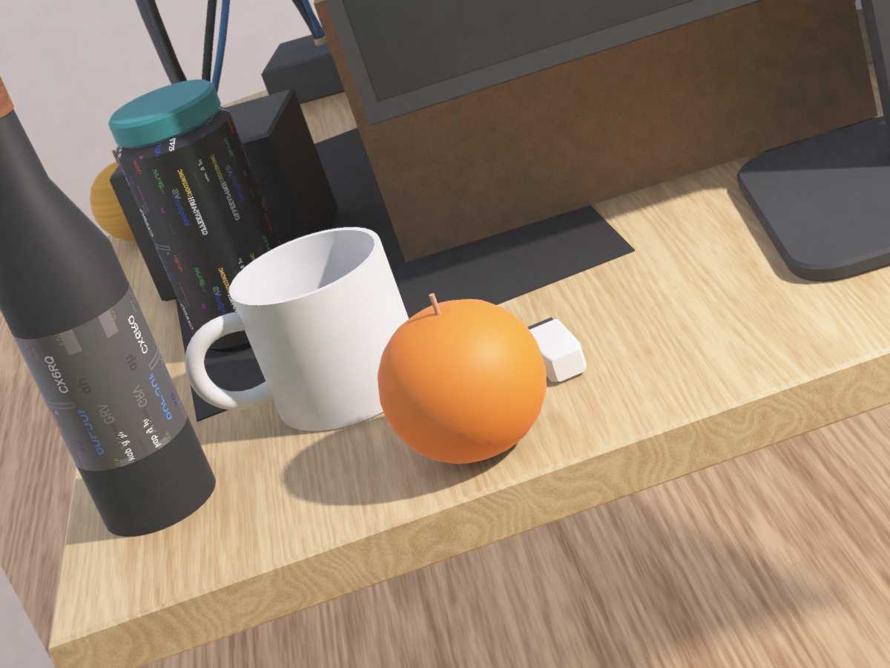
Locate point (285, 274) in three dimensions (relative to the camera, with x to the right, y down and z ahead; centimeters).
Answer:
(-8.7, -3.2, 85.9)

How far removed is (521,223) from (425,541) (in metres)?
0.303

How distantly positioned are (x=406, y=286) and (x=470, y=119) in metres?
0.107

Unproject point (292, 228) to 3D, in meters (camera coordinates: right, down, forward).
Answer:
(-0.098, -0.067, 1.015)

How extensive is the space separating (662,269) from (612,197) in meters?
0.118

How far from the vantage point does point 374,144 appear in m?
0.949

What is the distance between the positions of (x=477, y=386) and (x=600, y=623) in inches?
41.63

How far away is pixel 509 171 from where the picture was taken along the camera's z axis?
0.961m

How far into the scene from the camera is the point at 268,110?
3.379ft

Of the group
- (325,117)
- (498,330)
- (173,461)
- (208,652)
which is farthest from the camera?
(208,652)

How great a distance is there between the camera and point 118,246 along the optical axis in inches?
46.64

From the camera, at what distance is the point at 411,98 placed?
822mm

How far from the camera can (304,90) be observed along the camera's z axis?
1.358 meters

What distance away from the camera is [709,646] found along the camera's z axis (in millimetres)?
1620

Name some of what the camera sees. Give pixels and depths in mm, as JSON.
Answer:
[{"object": "mug", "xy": [310, 331], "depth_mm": 791}, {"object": "jar", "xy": [194, 196], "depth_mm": 893}]

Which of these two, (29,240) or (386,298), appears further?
(386,298)

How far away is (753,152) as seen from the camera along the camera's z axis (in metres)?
0.962

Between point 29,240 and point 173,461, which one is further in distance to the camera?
point 173,461
